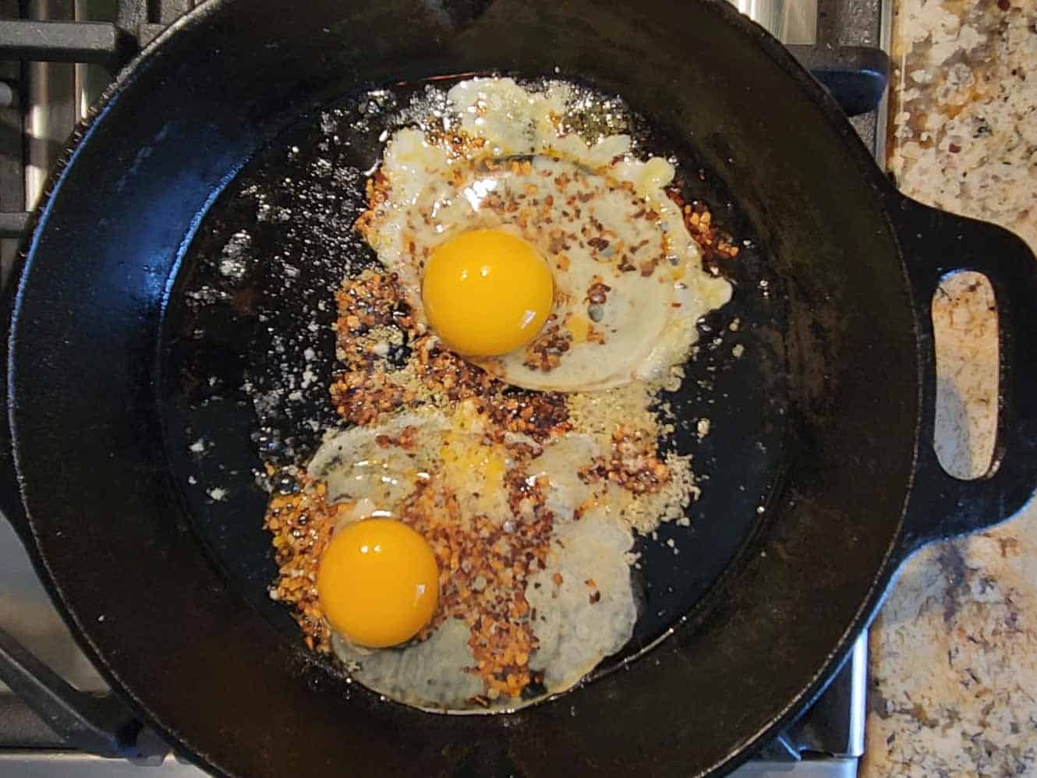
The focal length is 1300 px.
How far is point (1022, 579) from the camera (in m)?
0.427
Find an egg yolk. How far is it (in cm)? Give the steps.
Position in the image: (486, 292)
Endpoints: (421, 292), (553, 292)
Size in pixels = 553 - 421 = 132 px
Physical size ≈ 4.3 cm
Distance = focal length * physical size / size in pixels = 1300 * 4.3 / 132 = 42.3 cm
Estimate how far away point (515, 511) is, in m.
0.435
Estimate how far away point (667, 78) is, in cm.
44.1
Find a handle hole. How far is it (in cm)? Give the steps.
Position in the image: (964, 373)
Endpoints: (964, 270), (967, 479)
Size in pixels = sqrt((967 - 964)^2 + (479 - 270)^2) = 209 px
Physical size ≈ 6.8 cm
Distance = focal length * physical size / size in pixels = 1300 * 6.8 / 209 = 42.3 cm
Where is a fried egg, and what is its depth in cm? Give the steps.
Position in the image: (540, 243)
Endpoints: (388, 140), (690, 345)
Size in pixels = sqrt((690 - 388)^2 + (345 - 140)^2) = 365 px
Physical size ≈ 12.4 cm
Distance = focal length * physical size / size in pixels = 1300 * 12.4 / 365 = 44.2 cm
